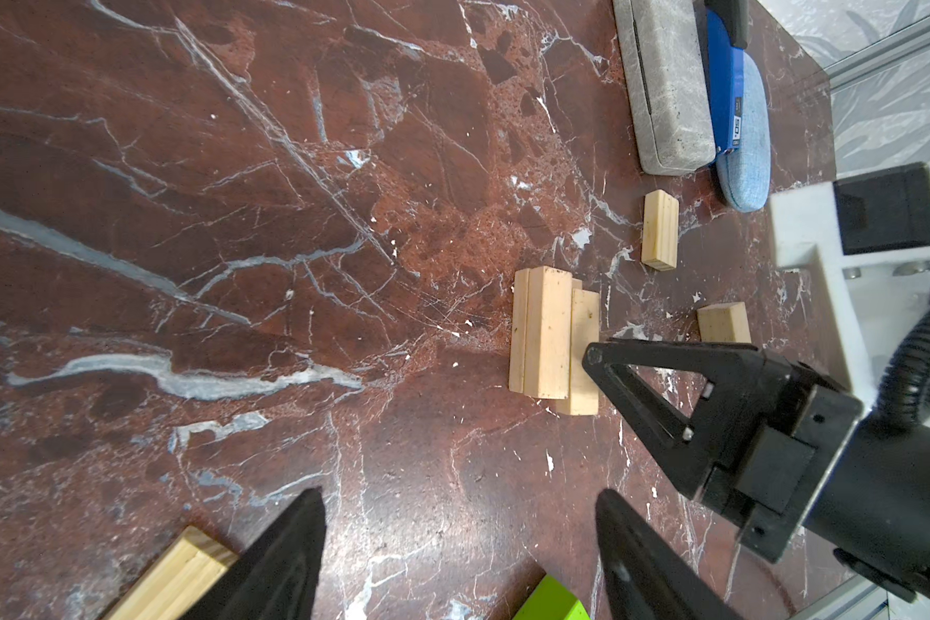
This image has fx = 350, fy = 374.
Would the pale wood block @ (723, 321) be described as being to the right of the gripper? (yes/no) -> yes
Horizontal direction for moving the lime-green block @ (548, 602) to the pale wood block @ (723, 321)? (left/right) -> right
hey, quick one: if someone slid the pale wood block @ (723, 321) over to the lime-green block @ (548, 602), would it be getting closer to the camera or farther from it? -> closer
can you tell me if the lime-green block @ (548, 602) is down or up from the pale wood block @ (723, 321) in the picture? -> down
